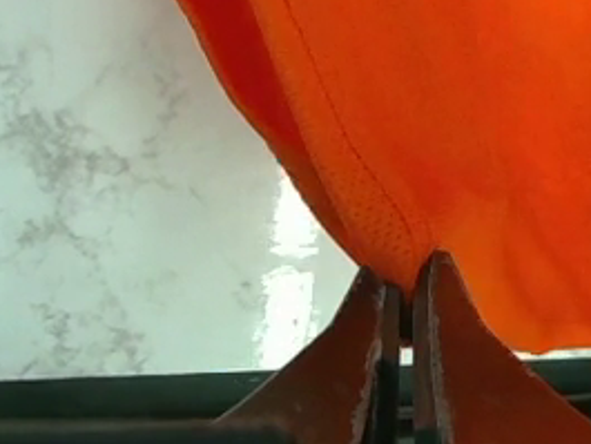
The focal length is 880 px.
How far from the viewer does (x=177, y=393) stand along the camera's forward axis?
31.1 cm

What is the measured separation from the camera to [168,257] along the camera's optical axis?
29.2cm

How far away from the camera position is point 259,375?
0.317 metres

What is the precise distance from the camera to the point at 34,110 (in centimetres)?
26.6

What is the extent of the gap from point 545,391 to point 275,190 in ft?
0.700

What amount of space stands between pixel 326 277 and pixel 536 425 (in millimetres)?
233

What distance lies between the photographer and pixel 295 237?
0.991ft

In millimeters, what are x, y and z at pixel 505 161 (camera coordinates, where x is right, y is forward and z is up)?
(65, 267, 19)

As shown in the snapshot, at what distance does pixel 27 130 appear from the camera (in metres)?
0.268

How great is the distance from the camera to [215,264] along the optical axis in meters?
0.297

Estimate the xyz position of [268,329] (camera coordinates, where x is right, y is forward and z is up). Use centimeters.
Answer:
(-0.8, 31.1, -3.7)

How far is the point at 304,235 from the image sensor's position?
0.994 ft

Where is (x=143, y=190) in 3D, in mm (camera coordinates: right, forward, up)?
(-47, 283, 10)

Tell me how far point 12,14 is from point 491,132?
0.470 ft

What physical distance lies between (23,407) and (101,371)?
0.026 m

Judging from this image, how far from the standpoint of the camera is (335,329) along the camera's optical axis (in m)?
0.107
